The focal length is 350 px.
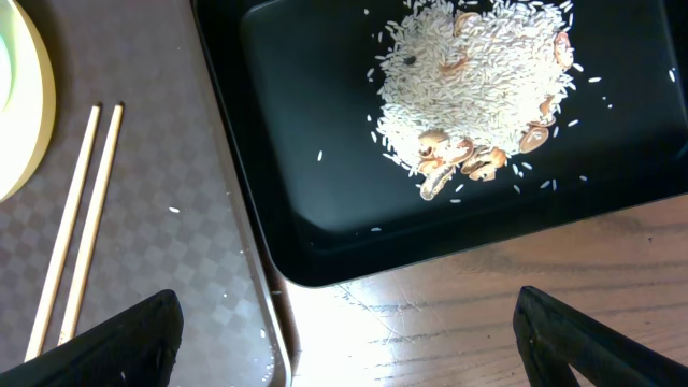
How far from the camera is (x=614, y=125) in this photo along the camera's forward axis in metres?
0.215

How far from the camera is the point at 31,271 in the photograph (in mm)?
254

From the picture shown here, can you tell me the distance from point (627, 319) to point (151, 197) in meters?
0.332

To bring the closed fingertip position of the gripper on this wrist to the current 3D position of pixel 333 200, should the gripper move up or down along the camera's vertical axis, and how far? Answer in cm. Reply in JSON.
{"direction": "up", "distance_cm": 2.9}

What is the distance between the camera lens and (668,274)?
0.224 metres

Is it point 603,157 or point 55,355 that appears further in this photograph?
point 603,157

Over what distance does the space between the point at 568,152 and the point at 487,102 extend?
0.061m

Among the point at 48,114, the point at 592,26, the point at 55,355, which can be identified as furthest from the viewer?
the point at 48,114

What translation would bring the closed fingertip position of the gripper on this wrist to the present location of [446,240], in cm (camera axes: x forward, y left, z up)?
(11.8, -6.5, 0.5)

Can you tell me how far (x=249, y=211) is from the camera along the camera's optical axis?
0.762 ft

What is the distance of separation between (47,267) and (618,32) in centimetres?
41.4

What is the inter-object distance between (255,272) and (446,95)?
0.172 m

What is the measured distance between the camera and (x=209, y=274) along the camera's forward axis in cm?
24.4

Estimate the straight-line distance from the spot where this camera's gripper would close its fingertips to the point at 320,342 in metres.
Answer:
0.167

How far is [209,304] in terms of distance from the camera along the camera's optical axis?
24.6cm

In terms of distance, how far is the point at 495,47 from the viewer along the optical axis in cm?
21.2

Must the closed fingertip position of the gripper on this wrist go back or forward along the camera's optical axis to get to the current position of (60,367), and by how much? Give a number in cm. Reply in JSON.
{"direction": "back", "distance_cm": 3.7}

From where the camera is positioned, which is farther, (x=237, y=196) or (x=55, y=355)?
(x=237, y=196)

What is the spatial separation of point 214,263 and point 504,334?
0.205 meters

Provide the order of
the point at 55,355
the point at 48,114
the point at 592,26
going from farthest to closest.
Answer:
1. the point at 48,114
2. the point at 592,26
3. the point at 55,355

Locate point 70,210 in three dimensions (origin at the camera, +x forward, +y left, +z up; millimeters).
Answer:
(246, 193, -13)

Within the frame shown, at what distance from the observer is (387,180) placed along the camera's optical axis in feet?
0.750

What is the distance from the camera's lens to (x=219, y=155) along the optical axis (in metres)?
0.234

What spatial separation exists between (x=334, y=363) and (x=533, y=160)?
192 mm

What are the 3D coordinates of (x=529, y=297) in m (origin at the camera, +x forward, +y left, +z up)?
(0.088, -0.048, -0.027)

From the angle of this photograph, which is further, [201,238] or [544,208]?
[201,238]

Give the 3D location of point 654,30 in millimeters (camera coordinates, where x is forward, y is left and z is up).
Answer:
(208, -189, 97)
